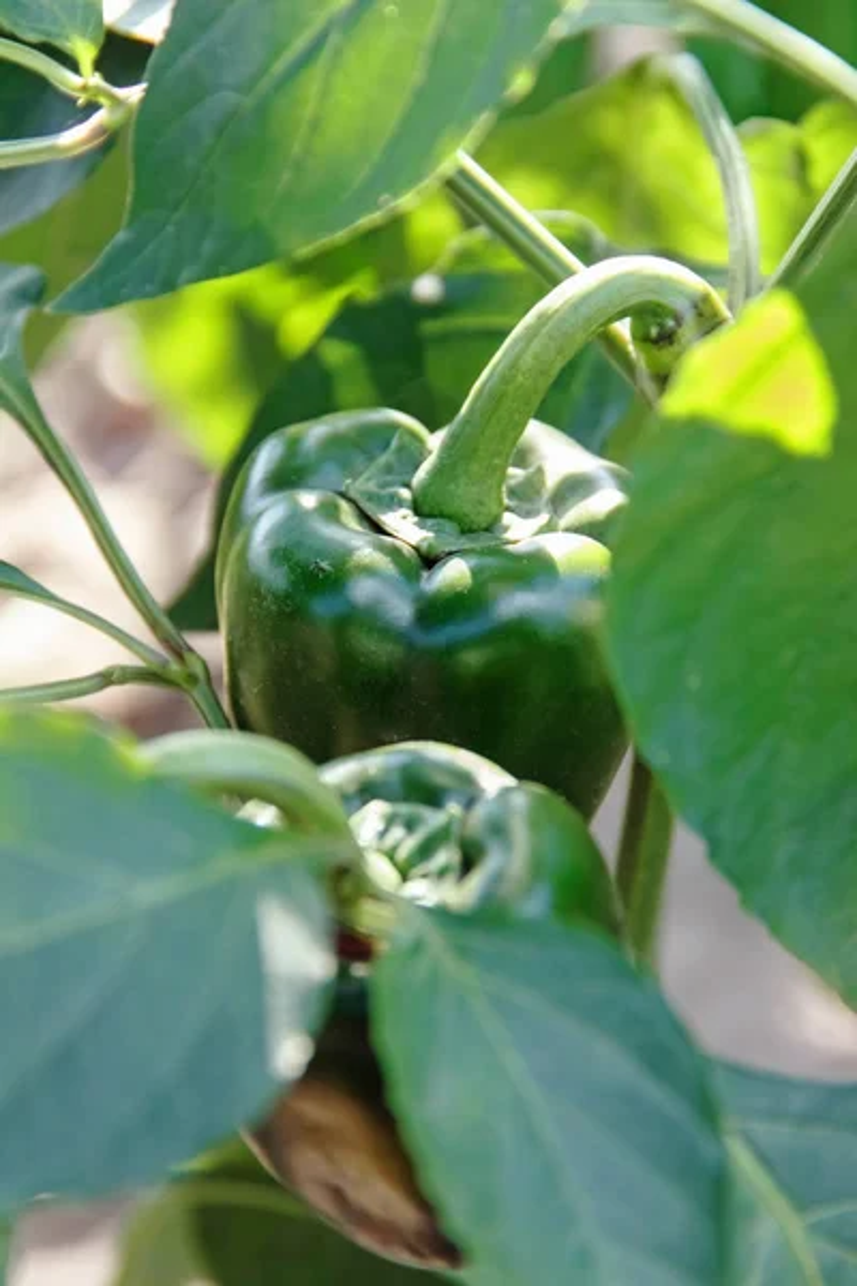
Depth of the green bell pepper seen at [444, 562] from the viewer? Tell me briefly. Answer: The green bell pepper seen at [444, 562] is at a depth of 573 millimetres.
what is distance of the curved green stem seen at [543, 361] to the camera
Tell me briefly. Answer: The curved green stem seen at [543, 361] lies at roughly 542 millimetres from the camera.
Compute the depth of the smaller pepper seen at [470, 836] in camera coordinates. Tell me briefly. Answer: The distance between the lens and the smaller pepper seen at [470, 836] is 466 millimetres.
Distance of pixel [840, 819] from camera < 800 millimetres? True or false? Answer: True.
